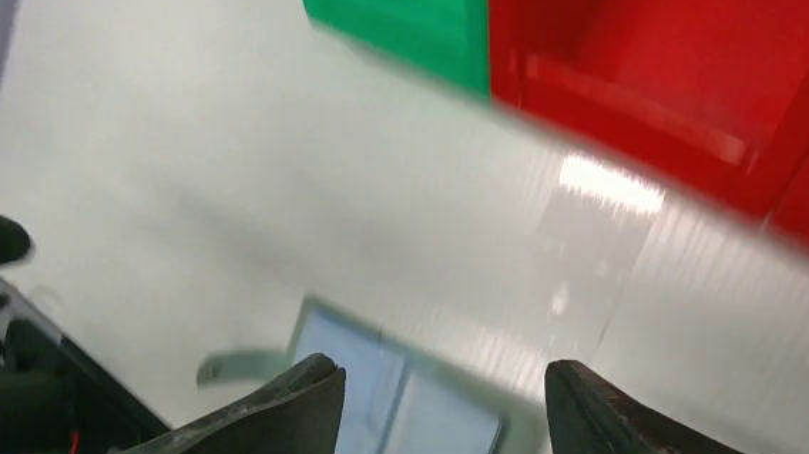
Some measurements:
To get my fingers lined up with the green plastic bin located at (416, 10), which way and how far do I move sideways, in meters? 0.015 meters to the left
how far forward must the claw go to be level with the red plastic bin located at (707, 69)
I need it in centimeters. 13.6 centimeters
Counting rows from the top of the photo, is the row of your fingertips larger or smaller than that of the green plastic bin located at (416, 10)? larger
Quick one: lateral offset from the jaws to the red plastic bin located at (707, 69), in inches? 4.2 inches to the right
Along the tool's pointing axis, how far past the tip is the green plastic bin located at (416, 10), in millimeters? 189 millimeters
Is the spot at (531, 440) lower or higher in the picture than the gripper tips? lower
